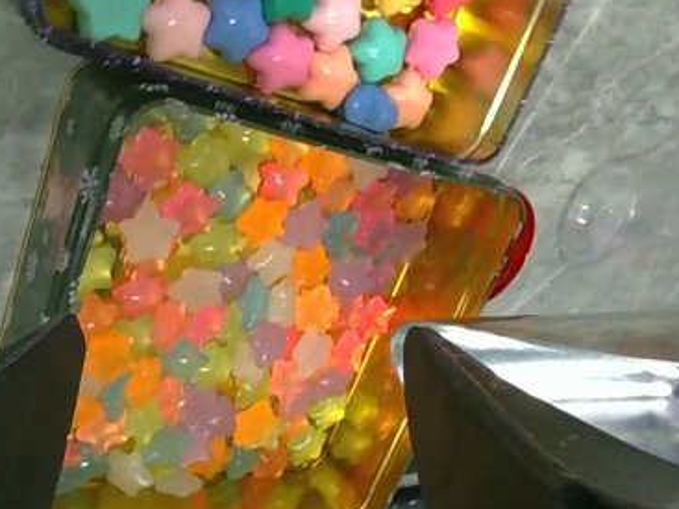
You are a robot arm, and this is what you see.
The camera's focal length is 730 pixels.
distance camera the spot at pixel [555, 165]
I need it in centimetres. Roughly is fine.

About 38 centimetres.

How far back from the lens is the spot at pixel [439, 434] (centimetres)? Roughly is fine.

About 12 centimetres.

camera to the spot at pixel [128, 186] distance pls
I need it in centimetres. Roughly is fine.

About 24 centimetres.

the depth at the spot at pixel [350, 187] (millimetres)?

About 292 millimetres.

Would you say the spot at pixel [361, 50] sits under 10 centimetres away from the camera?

No.

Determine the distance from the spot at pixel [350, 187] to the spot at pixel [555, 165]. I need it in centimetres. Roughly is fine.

About 14 centimetres.

